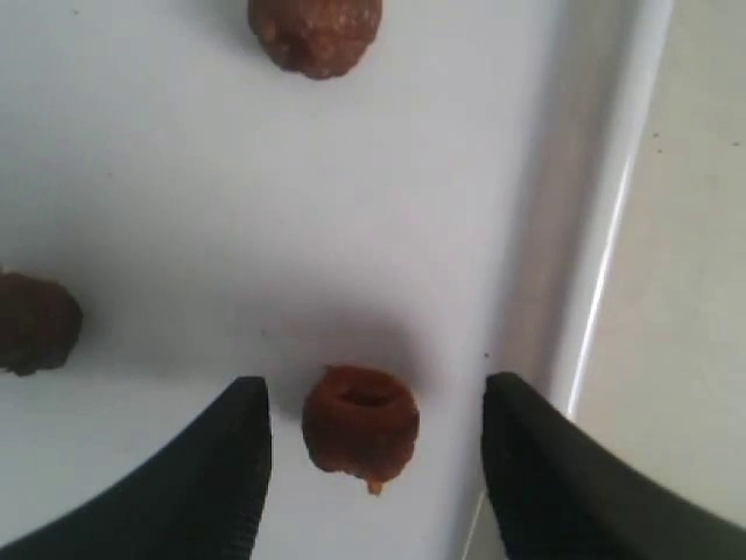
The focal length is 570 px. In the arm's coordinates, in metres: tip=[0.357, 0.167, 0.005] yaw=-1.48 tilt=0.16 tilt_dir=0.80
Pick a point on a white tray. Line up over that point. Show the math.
White tray: at (408, 216)
Spot straight below the gripper: (380, 408)
Gap right in the image ≈ 0.004 m
Gap up in the image ≈ 0.039 m
Image right, in the arm's axes = (cos(yaw), sin(yaw)) = (cos(-1.48), sin(-1.48)) = (0.091, -0.996)
Image up, in the arm's axes = (-sin(yaw), cos(yaw)) = (0.996, 0.091)
Move = gap right · image right + gap up · image up = 0.004 · (0.091, -0.996) + 0.039 · (0.996, 0.091) = (0.039, 0.000) m
New position = tip + move = (0.357, 0.167) + (0.039, 0.000) = (0.396, 0.167) m
Length of the move = √(0.039² + 0.000²) = 0.039 m
Already lined up (within 0.02 m)? 0.039 ≥ 0.02, so no
